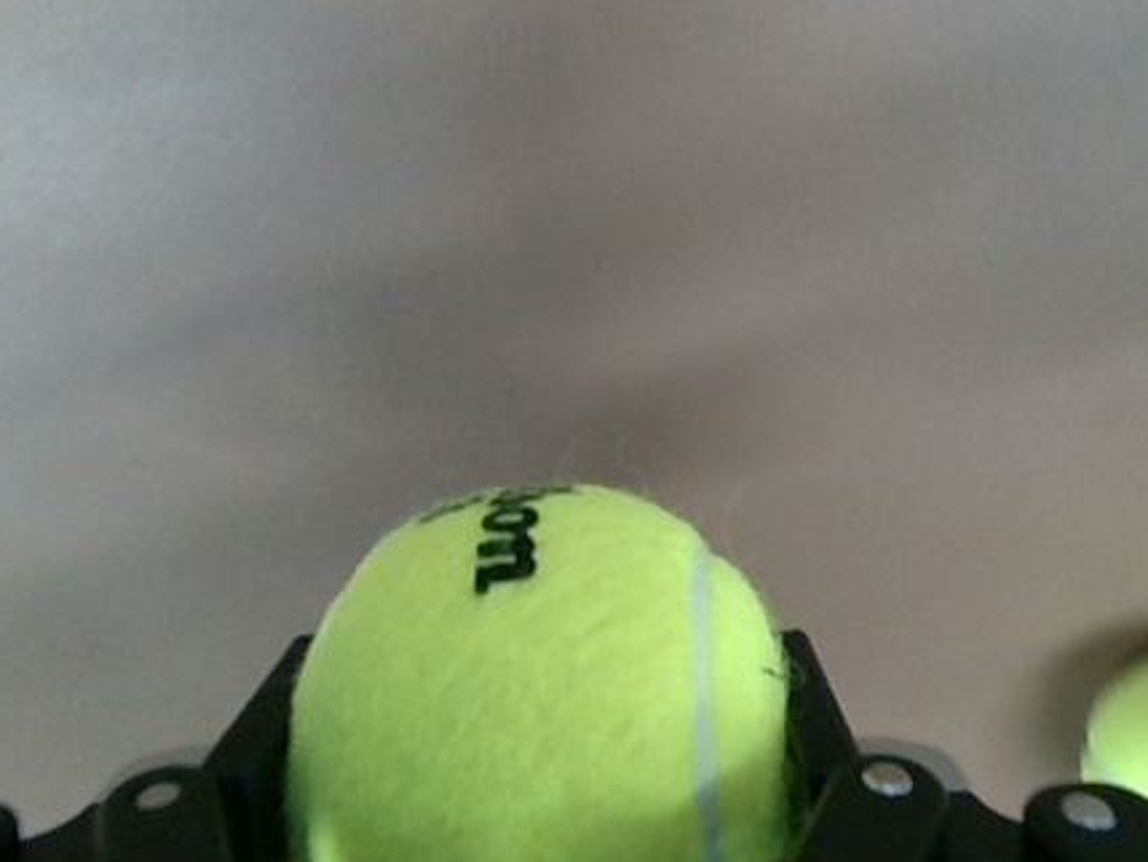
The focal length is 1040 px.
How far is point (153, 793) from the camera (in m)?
0.110
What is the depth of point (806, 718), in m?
0.128
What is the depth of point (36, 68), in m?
0.241
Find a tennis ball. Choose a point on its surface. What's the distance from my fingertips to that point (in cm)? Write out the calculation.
Where the fingertips would meet: at (551, 673), depth ≈ 16.4 cm
Tennis ball: at (539, 700), depth ≈ 11.4 cm
Forward = object depth - fingertip depth = 11.4 - 16.4 = -5.0 cm
Right of the fingertips ≈ 0.2 cm
Down from the fingertips ≈ -1.5 cm
Total distance = √(forward² + right² + down²) = √((-5.0)² + 0.2² + (-1.5)²) = 5.2 cm
